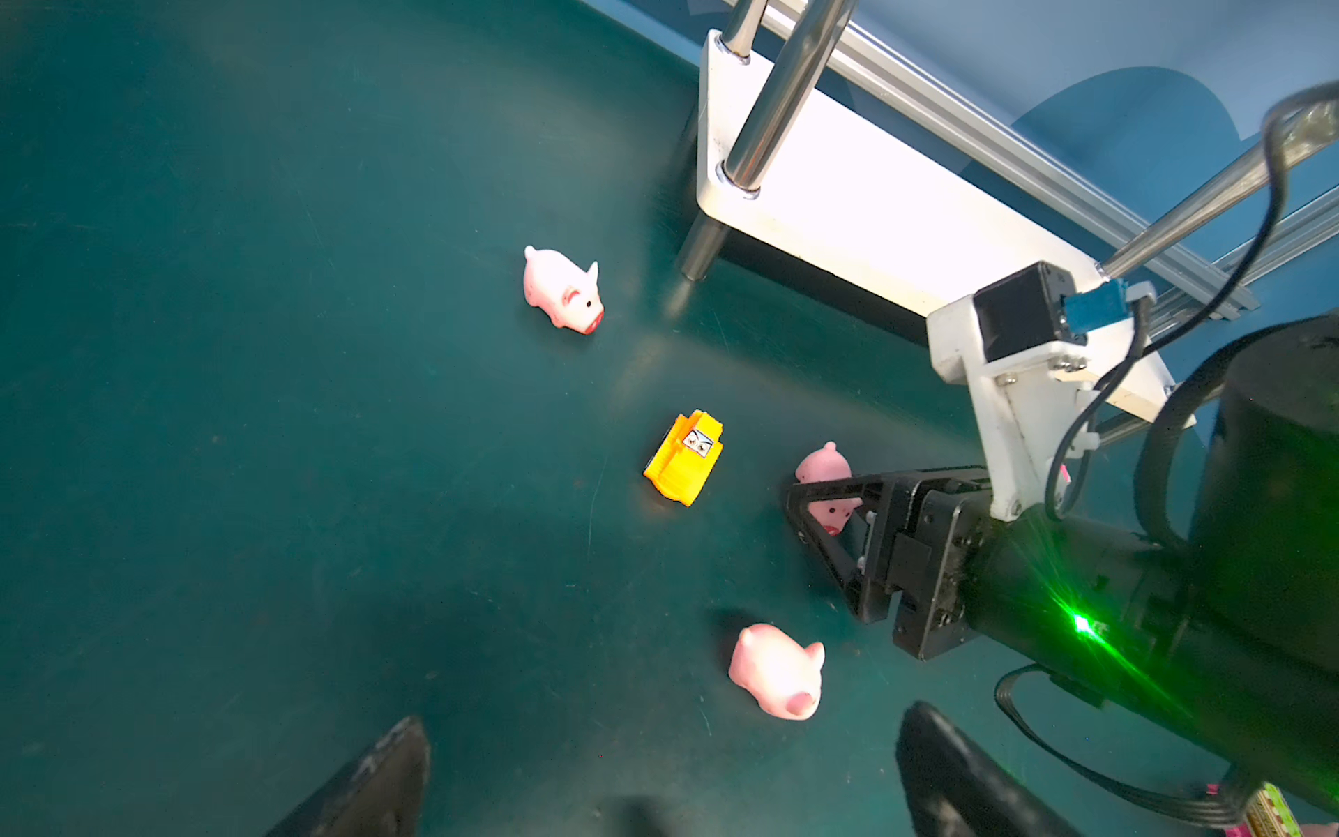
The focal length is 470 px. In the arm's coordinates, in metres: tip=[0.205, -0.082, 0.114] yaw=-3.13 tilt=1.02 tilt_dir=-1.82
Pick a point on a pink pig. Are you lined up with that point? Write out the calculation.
Pink pig: at (560, 286)
Spot straight below the gripper: (544, 741)
Gap right in the picture ≈ -0.019 m, after correcting for the viewing angle (in raw pixels, the point is right of the landing spot)
Gap up in the picture ≈ 0.194 m
Picture right, in the arm's axes = (cos(yaw), sin(yaw)) = (cos(-3.13), sin(-3.13)) = (-1.000, -0.012)
Picture up, in the arm's axes = (-sin(yaw), cos(yaw)) = (0.012, -1.000)
Move = gap right · picture right + gap up · picture up = -0.019 · (-1.000, -0.012) + 0.194 · (0.012, -1.000) = (0.021, -0.194) m
Goal = tip + move = (0.205, -0.082) + (0.021, -0.194) = (0.226, -0.276) m
Length of the move = √(0.021² + (-0.194)²) = 0.195 m
Lined up (within 0.02 m)? 0.195 ≥ 0.02, so no
